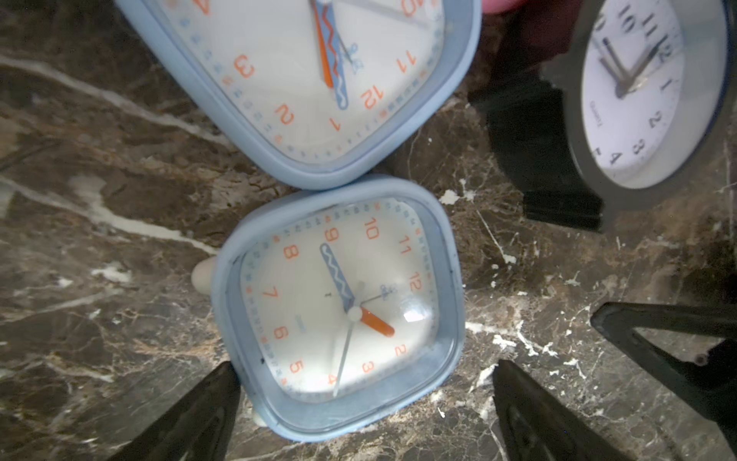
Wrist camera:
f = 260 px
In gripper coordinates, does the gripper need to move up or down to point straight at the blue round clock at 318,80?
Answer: up
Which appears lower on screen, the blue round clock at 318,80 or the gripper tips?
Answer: the gripper tips
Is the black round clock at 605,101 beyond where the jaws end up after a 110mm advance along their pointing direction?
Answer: no
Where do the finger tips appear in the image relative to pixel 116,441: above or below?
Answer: above
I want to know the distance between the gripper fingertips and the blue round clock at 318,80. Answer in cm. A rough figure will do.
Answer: 10cm
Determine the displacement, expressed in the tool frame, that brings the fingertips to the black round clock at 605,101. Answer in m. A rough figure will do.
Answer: right: 0.11m, then up: 0.08m, then forward: 0.07m
